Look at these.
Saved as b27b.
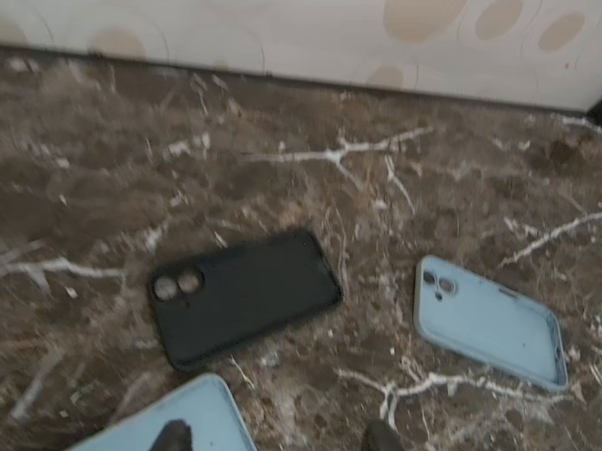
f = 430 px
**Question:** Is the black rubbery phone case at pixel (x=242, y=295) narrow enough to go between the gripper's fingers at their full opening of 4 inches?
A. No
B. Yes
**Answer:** B

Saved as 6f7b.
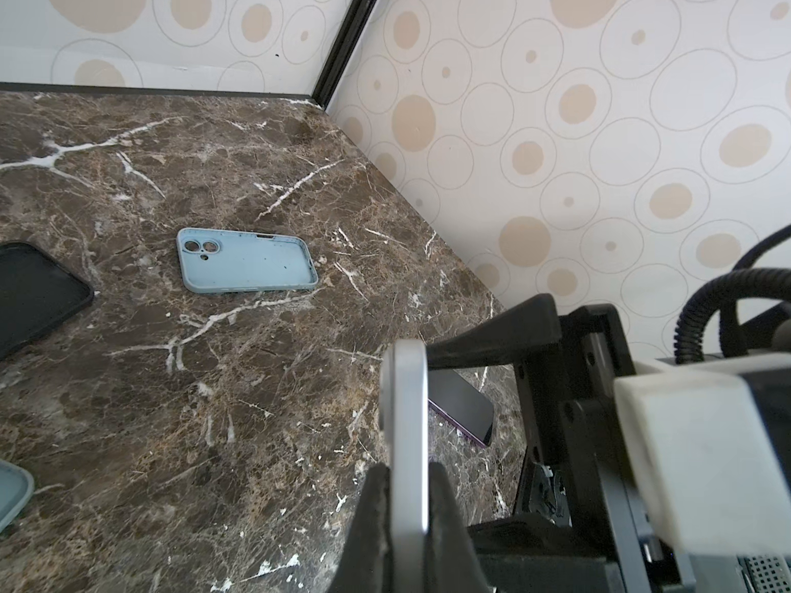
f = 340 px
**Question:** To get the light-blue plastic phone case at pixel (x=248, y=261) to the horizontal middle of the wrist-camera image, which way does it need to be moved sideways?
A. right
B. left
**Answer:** A

